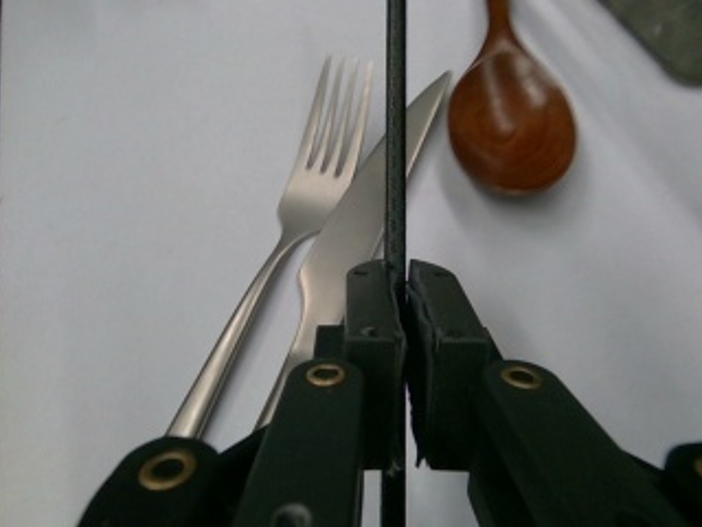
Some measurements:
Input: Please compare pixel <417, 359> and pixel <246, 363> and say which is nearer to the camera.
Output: pixel <417, 359>
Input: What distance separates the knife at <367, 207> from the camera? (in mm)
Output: 166 millimetres
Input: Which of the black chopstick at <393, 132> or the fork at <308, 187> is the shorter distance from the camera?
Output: the black chopstick
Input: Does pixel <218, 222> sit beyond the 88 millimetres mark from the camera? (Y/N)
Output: Y
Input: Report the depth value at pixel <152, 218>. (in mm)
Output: 180 millimetres
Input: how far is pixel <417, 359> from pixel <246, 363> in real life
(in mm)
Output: 80 millimetres
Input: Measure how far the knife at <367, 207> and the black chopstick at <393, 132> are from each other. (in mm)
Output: 63 millimetres
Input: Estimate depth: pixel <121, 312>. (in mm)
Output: 163 millimetres
